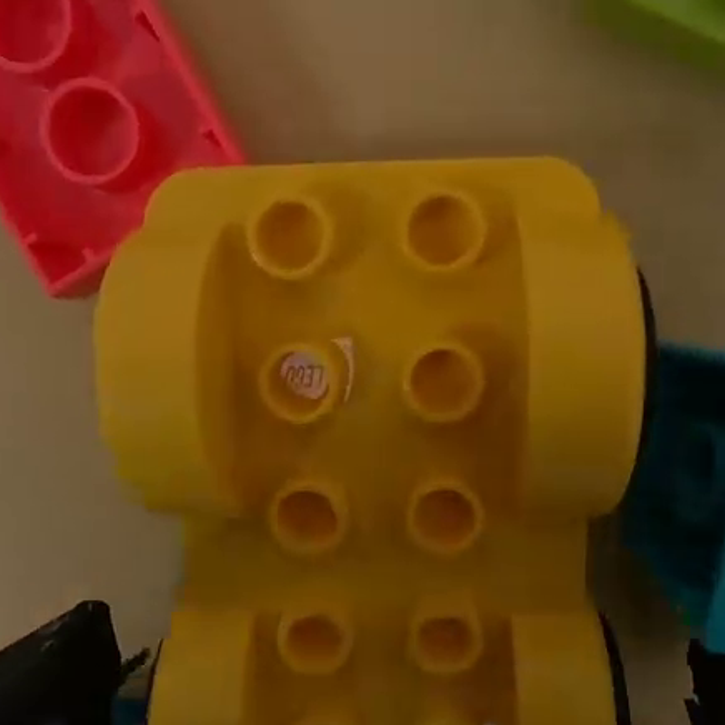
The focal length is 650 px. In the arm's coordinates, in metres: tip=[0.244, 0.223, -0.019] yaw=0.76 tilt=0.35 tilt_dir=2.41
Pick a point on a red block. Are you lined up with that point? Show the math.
Red block: pixel (75, 103)
Where the gripper would land: (401, 640)
Offset right in the image: about -0.044 m
Offset up in the image: about 0.076 m
Image right, in the arm's axes = (cos(yaw), sin(yaw)) = (cos(0.76), sin(0.76)) = (0.725, 0.689)
Image up, in the arm's axes = (-sin(yaw), cos(yaw)) = (-0.689, 0.725)
Move = offset right * image right + offset up * image up = -0.044 * (0.725, 0.689) + 0.076 * (-0.689, 0.725) = (-0.084, 0.025) m
Goal = tip + move = (0.244, 0.223) + (-0.084, 0.025) = (0.160, 0.248) m
Distance to move = sqrt((-0.084)^2 + 0.025^2) = 0.088 m
Lined up (within 0.02 m)? 0.088 >= 0.02, so no
